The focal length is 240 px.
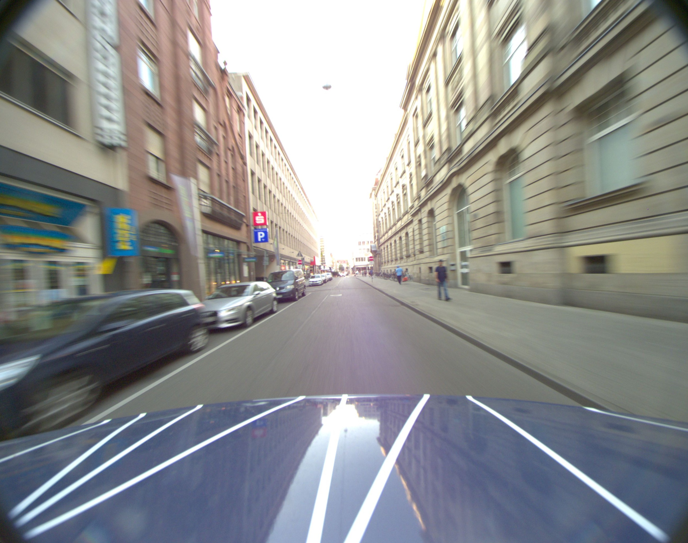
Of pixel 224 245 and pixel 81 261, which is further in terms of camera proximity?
pixel 224 245

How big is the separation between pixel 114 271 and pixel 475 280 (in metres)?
14.6

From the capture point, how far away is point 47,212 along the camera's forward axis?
268 inches

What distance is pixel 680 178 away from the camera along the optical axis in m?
4.80

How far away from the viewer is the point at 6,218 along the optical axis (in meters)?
6.19

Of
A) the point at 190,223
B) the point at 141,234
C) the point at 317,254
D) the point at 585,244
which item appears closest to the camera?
the point at 585,244

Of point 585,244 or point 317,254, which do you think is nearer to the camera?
point 585,244

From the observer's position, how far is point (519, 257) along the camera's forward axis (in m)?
8.67

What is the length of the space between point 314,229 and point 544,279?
62.1 m

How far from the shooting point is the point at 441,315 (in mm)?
7863

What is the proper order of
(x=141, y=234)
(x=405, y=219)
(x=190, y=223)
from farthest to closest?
(x=405, y=219), (x=141, y=234), (x=190, y=223)

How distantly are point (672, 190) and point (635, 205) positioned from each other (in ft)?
2.23

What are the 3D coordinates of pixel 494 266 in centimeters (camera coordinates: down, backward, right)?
(-32, -1017, 627)

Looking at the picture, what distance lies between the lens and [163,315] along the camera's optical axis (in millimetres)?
4731

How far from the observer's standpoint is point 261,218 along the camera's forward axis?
20.7 metres

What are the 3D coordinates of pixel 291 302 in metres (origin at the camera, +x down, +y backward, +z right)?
(1.74, -14.87, -3.33)

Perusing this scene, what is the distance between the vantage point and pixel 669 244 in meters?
4.84

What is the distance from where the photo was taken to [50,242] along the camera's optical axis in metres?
6.58

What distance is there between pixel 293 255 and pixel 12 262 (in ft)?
99.3

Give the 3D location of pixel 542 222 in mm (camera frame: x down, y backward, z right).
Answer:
(-1674, -7874, 6432)

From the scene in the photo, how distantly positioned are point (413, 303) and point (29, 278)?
43.8 feet

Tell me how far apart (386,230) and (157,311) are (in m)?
40.6

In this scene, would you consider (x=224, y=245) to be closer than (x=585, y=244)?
No
